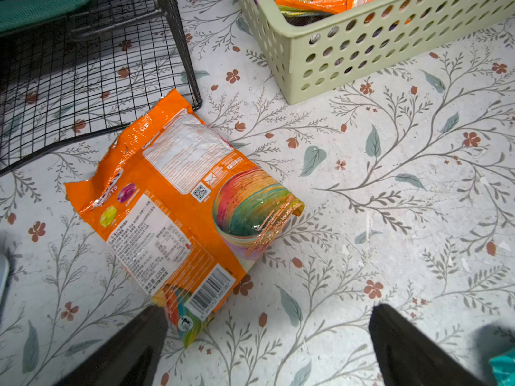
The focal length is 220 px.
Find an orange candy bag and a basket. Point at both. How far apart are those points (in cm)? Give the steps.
Orange candy bag: at (186, 211), depth ≈ 16.7 cm
Basket: at (320, 55), depth ≈ 17.3 cm
Offset in the image plane ≈ 15.6 cm
Depth offset = 17.3 - 16.7 = 0.6 cm
Total distance = sqrt(offset in the image plane^2 + depth offset^2) = sqrt(15.6^2 + 0.6^2) = 15.6 cm
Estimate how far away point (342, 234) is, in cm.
18.4
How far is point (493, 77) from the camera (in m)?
0.219
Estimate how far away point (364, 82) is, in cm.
22.7
